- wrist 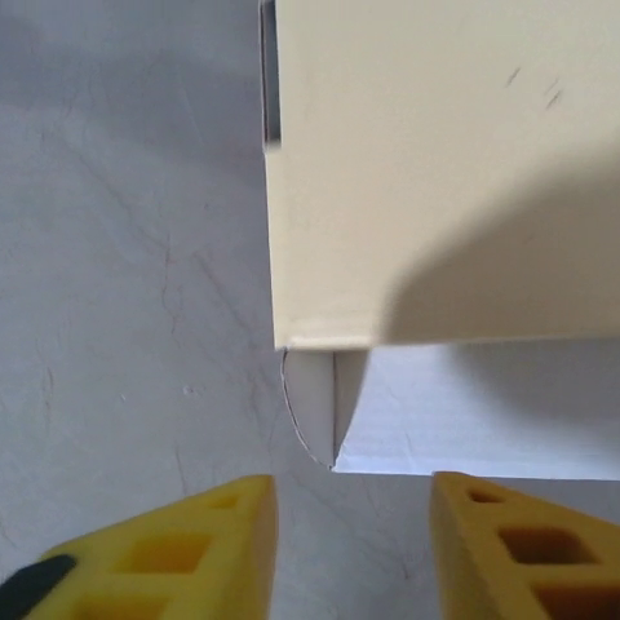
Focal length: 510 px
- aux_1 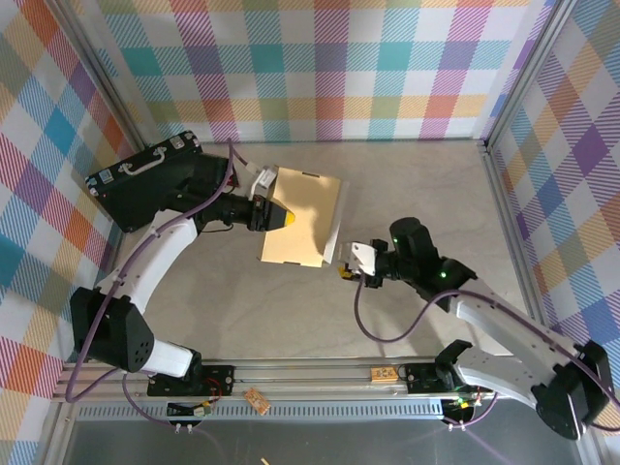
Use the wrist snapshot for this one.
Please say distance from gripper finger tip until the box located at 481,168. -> 75 mm
